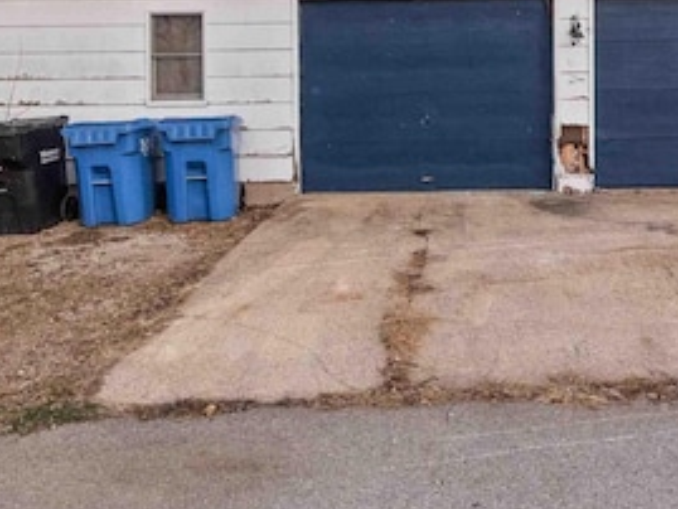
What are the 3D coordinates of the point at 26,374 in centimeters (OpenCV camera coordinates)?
(-156, 56, 437)

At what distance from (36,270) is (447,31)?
15.3ft

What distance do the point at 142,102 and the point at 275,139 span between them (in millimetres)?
1476

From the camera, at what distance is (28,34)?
8567mm

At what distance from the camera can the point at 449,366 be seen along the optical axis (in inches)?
164

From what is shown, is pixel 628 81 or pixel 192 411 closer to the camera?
pixel 192 411

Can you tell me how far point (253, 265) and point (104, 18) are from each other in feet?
12.9

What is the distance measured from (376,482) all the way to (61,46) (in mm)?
6981

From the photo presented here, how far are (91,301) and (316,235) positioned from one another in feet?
6.96

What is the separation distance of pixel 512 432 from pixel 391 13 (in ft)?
19.5

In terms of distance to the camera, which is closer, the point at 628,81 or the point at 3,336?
the point at 3,336

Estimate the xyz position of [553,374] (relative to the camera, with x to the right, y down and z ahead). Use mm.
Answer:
(1050, 563, 3987)

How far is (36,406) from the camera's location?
3966 millimetres

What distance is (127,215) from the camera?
25.9 feet

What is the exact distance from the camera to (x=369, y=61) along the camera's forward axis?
8480 mm

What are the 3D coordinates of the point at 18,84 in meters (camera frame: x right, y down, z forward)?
(-3.38, -1.84, 8.67)

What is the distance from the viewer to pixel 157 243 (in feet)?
23.7

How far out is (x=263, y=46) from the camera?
333 inches

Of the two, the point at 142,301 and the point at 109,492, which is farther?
the point at 142,301

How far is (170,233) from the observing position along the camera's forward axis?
762 cm

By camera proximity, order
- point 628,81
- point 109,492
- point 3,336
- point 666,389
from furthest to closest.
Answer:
point 628,81 → point 3,336 → point 666,389 → point 109,492

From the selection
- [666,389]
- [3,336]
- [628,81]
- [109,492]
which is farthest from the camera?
[628,81]

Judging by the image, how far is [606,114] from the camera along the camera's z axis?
8319 millimetres
